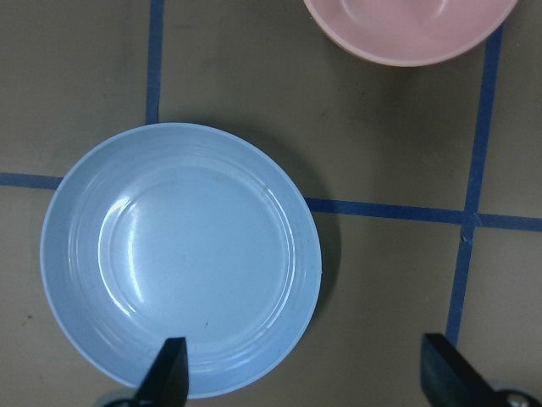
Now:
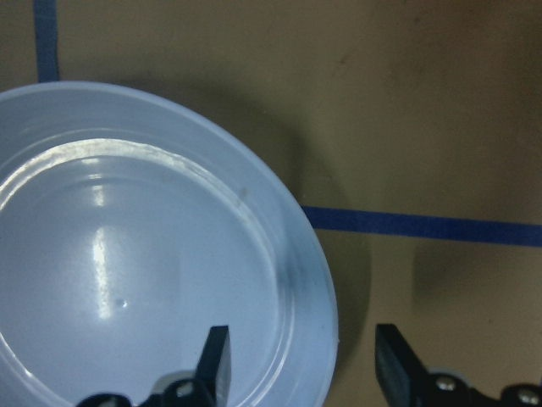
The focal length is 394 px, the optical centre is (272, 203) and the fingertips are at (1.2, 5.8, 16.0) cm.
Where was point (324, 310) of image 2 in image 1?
[313, 257]
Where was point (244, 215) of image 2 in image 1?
[265, 201]
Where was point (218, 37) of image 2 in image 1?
[253, 100]
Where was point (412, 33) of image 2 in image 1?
[360, 100]
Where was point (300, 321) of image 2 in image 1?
[298, 268]
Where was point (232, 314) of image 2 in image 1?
[256, 264]
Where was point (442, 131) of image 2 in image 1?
[380, 154]
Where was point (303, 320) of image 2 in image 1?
[300, 266]
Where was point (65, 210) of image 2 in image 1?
[155, 199]
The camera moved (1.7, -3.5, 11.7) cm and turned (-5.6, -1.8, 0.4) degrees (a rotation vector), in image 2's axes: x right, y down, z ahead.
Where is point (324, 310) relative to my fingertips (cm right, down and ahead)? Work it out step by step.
In image 1: (313, 257)
Lens distortion: small
Without the rotation = (313, 257) rotated by (5.6, 1.8, -0.4) degrees = (325, 218)
Shift in y = 218 - 310 = -92 px
Pixels from centre = 218 - 203 = 15 px
Depth = (focal length * move down - pixels from centre * move ahead) / shift = (394 * (-3.5) - 15 * 11.7) / (-92) = (-1379 - 175.5) / (-92) = -1554.5 / (-92) = 16.9 cm
Right of the camera = (x - centre x) * depth / focal length = (324 - 272) * 16.9 / 394 = 2.2 cm
Down from the camera = (y - centre y) * depth / focal length = (310 - 203) * 16.9 / 394 = 4.6 cm
From the fingertips = (right, down, depth) - fingertips = (2.2, 4.6, 16.9) - (1.2, 5.8, 16.0) = (1.0, -1.2, 0.9) cm
Is that point where the fingertips would close? maybe
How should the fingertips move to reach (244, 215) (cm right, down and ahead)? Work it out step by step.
In image 1: (265, 201)
Lens distortion: small
Without the rotation = (265, 201) rotated by (5.6, 1.8, -0.4) degrees = (277, 162)
Shift in y = 162 - 215 = -53 px
Pixels from centre = 162 - 203 = -41 px
Depth = (focal length * move down - pixels from centre * move ahead) / shift = (394 * (-3.5) - (-41) * 11.7) / (-53) = (-1379 - (-479.7)) / (-53) = -899.3 / (-53) = 17.0 cm
Right of the camera = (x - centre x) * depth / focal length = (244 - 272) * 17.0 / 394 = -1.2 cm
Down from the camera = (y - centre y) * depth / focal length = (215 - 203) * 17.0 / 394 = 0.5 cm
From the fingertips = (right, down, depth) - fingertips = (-1.2, 0.5, 17.0) - (1.2, 5.8, 16.0) = (-2.4, -5.3, 1.0) cm
Is that point where the fingertips would close? no
